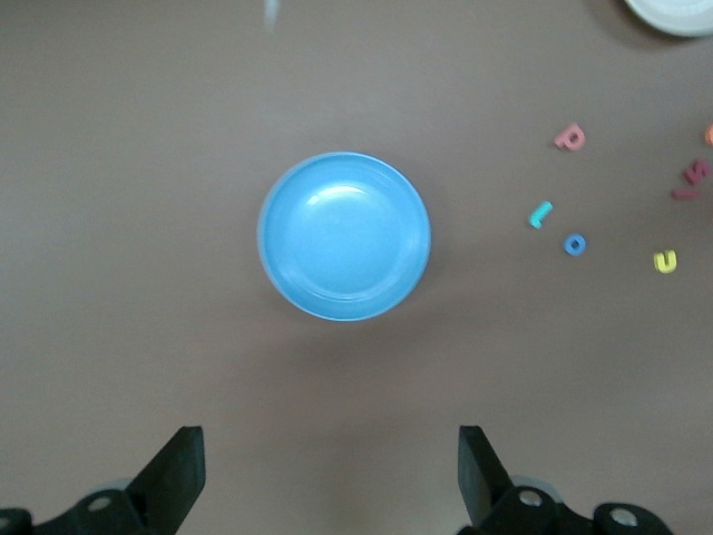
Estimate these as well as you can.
Distance of the round medium-blue plate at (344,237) from the gripper fingertips (mm)?
370 mm
